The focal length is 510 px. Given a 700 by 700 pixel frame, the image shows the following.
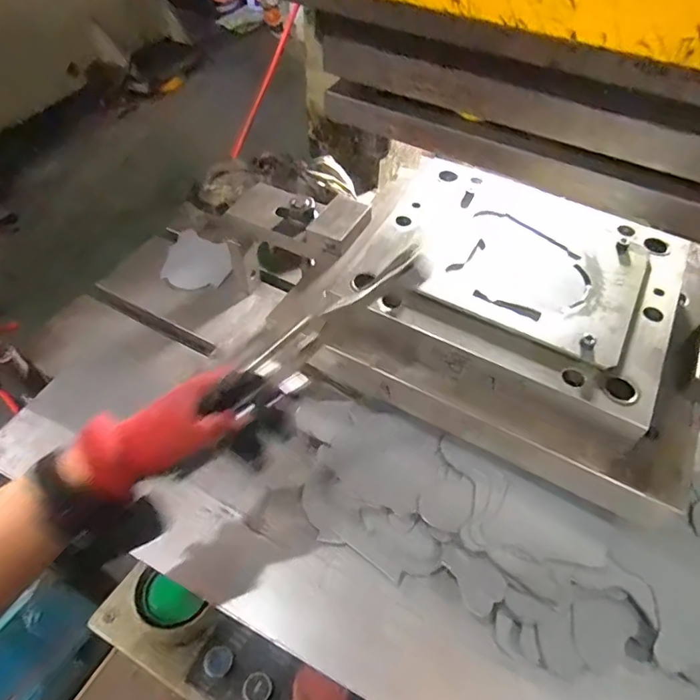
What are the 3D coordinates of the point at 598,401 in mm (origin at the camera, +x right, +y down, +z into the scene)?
(219, 46, 447)

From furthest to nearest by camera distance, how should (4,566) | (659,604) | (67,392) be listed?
1. (67,392)
2. (659,604)
3. (4,566)

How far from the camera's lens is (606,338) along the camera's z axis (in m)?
0.480

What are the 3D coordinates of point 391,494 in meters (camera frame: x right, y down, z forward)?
(0.043, 0.150, 0.525)

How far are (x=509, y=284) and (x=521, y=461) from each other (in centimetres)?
18.2

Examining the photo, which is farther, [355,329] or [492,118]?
[355,329]

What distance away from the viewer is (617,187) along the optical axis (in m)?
0.646

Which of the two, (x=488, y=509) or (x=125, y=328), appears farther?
(x=125, y=328)

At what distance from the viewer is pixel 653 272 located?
21.37 inches

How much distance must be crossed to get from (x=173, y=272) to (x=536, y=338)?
1.878 feet

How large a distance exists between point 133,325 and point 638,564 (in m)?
0.668

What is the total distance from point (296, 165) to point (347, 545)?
63.8cm

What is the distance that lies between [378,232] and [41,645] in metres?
0.989

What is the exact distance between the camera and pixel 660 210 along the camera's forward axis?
0.632 metres

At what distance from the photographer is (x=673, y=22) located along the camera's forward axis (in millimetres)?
168

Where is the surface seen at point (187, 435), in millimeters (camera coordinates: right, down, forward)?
(-117, 62, 363)

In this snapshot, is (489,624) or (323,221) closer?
(489,624)

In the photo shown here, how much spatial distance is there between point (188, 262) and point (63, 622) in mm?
742

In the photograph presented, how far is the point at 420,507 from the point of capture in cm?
51.4

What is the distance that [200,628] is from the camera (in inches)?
22.29

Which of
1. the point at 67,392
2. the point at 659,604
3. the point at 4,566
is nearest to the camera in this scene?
the point at 4,566

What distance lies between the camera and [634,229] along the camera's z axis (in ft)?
1.952

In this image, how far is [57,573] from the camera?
97.6 centimetres
